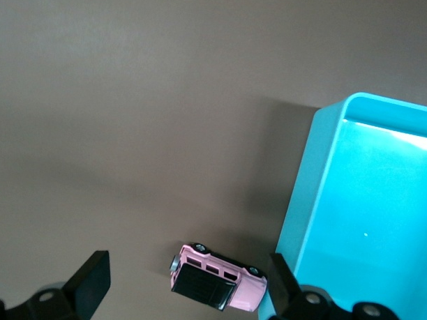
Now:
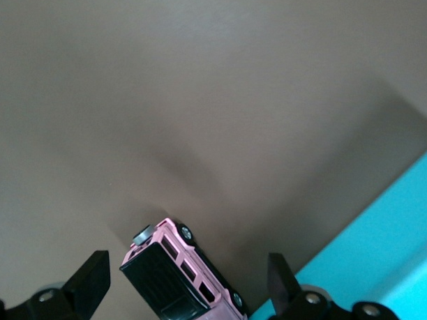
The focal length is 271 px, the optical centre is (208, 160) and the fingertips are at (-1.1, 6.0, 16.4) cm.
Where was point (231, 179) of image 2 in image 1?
[210, 200]
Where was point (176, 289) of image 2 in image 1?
[210, 283]
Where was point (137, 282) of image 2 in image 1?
[185, 292]
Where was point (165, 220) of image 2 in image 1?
[183, 247]
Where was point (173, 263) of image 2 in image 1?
[200, 270]
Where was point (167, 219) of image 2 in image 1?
[184, 245]
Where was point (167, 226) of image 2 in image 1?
[186, 250]
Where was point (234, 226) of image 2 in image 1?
[228, 227]
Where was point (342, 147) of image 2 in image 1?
[263, 145]
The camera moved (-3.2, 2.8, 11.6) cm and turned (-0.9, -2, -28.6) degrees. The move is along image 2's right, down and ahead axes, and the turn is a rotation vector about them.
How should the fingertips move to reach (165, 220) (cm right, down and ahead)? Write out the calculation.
Match in image 1: (183, 247)
Lens distortion: small
Without the rotation = (183, 247) rotated by (0.9, 2, 28.6) degrees = (155, 222)
Shift in x = 155 - 165 = -10 px
Pixels from centre = 155 - 208 = -53 px
Depth = (focal length * move right - pixels from centre * move ahead) / shift = (271 * (-3.2) - (-53) * 11.6) / (-10) = (-867.2 - (-614.8)) / (-10) = -252.4 / (-10) = 25.2 cm
Right of the camera = (x - centre x) * depth / focal length = (165 - 208) * 25.2 / 271 = -4.0 cm
Down from the camera = (y - centre y) * depth / focal length = (220 - 160) * 25.2 / 271 = 5.6 cm
Offset = (right, down, depth) - fingertips = (-4.0, 5.6, 25.2) - (-1.1, 6.0, 16.4) = (-2.9, -0.4, 8.8) cm
If I closed now, would that point be between the fingertips? no
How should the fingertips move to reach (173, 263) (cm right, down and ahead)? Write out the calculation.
Match in image 1: (200, 270)
Lens distortion: small
Without the rotation = (200, 270) rotated by (0.9, 2, 28.6) degrees = (159, 250)
Shift in x = 159 - 173 = -14 px
Pixels from centre = 159 - 208 = -49 px
Depth = (focal length * move right - pixels from centre * move ahead) / shift = (271 * (-3.2) - (-49) * 11.6) / (-14) = (-867.2 - (-568.4)) / (-14) = -298.8 / (-14) = 21.3 cm
Right of the camera = (x - centre x) * depth / focal length = (173 - 208) * 21.3 / 271 = -2.8 cm
Down from the camera = (y - centre y) * depth / focal length = (263 - 160) * 21.3 / 271 = 8.1 cm
Offset = (right, down, depth) - fingertips = (-2.8, 8.1, 21.3) - (-1.1, 6.0, 16.4) = (-1.7, 2.1, 4.9) cm
If I closed now, would that point be between the fingertips? no
